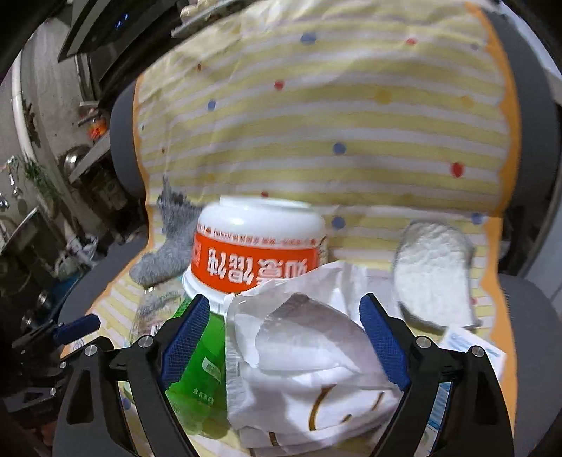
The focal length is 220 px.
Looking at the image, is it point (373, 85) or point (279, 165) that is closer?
point (373, 85)

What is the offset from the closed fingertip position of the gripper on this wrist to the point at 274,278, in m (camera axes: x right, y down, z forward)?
(-0.007, -0.010, 0.015)

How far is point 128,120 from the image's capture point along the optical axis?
0.30m

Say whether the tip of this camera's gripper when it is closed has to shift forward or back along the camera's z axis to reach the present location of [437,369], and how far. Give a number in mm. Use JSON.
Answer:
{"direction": "back", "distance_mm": 78}

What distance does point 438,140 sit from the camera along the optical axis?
0.474 feet

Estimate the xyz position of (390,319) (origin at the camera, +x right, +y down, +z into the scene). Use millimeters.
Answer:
(48, 35, 84)

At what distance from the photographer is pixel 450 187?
6.37 inches

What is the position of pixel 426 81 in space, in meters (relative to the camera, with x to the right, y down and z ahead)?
(0.128, -0.142, 0.122)

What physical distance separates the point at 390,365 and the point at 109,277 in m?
0.46

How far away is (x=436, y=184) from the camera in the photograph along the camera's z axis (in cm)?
16.7

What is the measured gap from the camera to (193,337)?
0.09 metres

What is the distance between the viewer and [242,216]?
146mm

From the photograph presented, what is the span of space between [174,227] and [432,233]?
364 millimetres

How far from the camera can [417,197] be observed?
18.3 centimetres

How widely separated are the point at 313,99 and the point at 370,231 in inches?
5.83

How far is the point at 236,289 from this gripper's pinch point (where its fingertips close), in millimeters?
36

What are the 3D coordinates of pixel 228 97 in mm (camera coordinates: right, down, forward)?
(-61, -159, 198)

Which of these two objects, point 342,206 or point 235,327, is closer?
point 235,327

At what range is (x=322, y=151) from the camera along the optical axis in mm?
191

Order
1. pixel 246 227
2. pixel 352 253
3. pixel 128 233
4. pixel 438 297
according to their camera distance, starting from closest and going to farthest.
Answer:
pixel 246 227, pixel 438 297, pixel 352 253, pixel 128 233

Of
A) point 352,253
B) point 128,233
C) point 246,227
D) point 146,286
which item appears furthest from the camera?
point 128,233

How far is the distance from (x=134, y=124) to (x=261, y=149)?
0.31 metres

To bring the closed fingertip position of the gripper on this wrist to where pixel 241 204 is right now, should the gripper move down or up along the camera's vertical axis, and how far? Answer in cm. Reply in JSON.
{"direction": "up", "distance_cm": 6.2}

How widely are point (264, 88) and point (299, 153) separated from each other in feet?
0.25

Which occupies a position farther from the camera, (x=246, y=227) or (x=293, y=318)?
(x=246, y=227)

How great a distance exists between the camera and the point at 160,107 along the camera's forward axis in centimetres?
25.9

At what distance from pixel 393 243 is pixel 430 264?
0.05 metres
